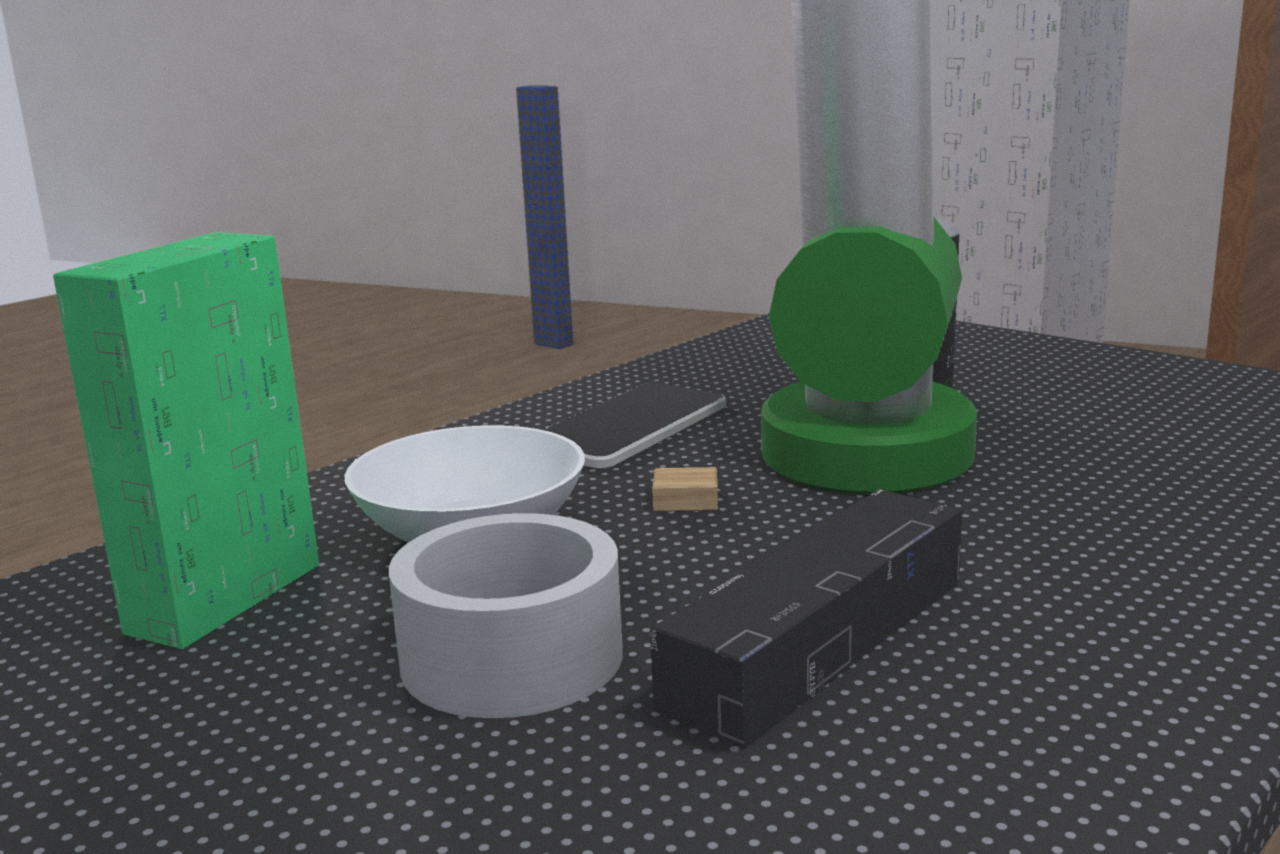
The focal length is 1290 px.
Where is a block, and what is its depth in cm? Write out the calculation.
Location: (685, 489)
Opposite edges: (653, 490), (716, 488)
Apparent span = √((716 - 653)² + (490 - 488)²) = 63 px
Real span ≈ 3.4 cm
Distance = focal length · real span / apparent span = 1290 · 3.4 / 63 = 69.6 cm
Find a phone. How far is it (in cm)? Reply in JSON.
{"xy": [636, 421], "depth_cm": 83.3}
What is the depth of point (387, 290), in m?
4.823
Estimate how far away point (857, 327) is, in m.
0.698
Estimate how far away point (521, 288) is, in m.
4.638
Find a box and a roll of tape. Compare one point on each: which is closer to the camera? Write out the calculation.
Box: pixel (190, 430), depth ≈ 57.2 cm
Roll of tape: pixel (510, 634), depth ≈ 50.6 cm
Compare the depths: 50.6 < 57.2
Answer: roll of tape
